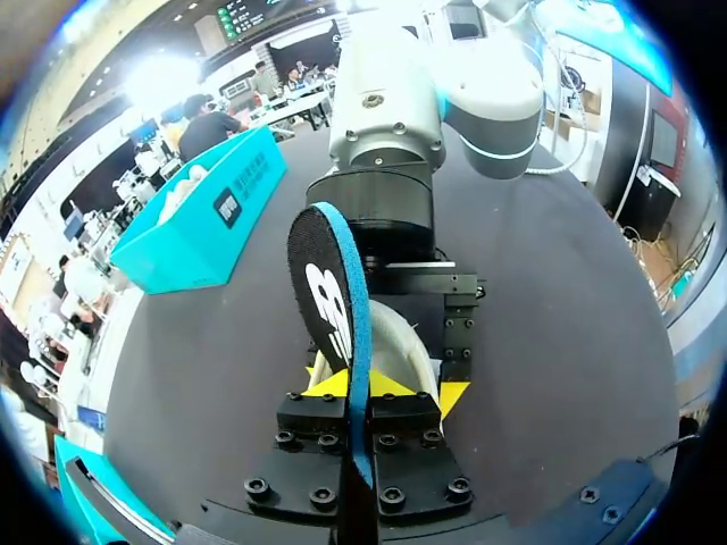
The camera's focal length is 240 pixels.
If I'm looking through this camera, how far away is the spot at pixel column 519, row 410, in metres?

0.149 m

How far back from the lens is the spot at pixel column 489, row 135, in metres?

0.175 m

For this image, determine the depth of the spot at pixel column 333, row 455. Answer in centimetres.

6.0 cm

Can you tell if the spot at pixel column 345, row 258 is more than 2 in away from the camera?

yes

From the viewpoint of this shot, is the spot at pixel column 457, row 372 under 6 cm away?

no

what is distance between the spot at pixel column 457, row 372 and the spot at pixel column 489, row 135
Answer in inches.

8.2 in

